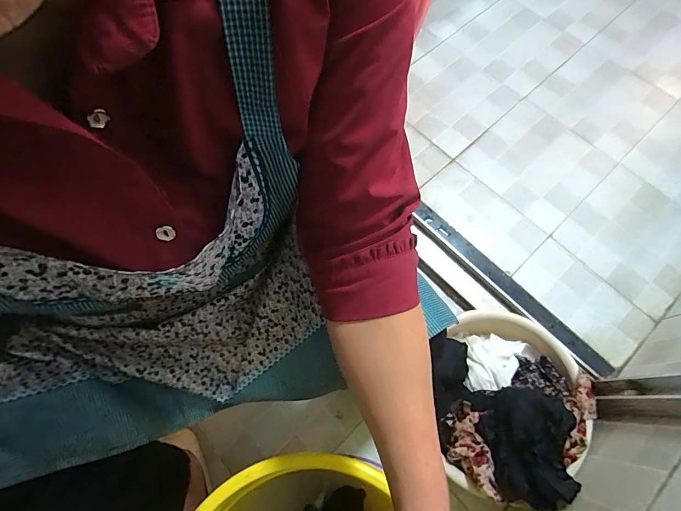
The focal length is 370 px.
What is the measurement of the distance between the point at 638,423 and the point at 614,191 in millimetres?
629

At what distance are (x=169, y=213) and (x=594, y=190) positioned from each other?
1086 millimetres

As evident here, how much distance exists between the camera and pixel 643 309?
848mm

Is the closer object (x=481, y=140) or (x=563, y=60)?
(x=481, y=140)

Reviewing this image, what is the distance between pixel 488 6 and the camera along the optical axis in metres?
1.331

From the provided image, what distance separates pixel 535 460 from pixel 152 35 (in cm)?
72.0

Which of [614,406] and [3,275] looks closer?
[3,275]

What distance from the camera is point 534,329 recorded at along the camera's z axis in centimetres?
74.9

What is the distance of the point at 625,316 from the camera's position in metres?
0.842

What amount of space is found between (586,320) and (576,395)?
22.0 centimetres

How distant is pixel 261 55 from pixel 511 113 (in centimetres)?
106.6

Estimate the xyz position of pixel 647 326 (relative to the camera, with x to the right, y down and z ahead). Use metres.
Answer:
(0.690, 0.159, 0.832)

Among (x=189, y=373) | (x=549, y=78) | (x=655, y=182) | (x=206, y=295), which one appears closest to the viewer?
(x=206, y=295)

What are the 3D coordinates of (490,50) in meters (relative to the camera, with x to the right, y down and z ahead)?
(0.491, -0.672, 1.213)

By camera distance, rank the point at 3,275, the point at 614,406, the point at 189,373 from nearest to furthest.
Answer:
the point at 3,275, the point at 189,373, the point at 614,406

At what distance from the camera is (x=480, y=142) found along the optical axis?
3.350ft

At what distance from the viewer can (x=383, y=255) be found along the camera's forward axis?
289 mm

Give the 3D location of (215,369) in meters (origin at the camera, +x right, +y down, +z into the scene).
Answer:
(-0.151, 0.138, 0.448)

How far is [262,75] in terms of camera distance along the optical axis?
0.673ft

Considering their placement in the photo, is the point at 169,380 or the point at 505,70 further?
the point at 505,70

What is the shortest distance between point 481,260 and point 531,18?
955 mm

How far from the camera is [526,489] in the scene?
598 millimetres

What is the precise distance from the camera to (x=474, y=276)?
85.6cm
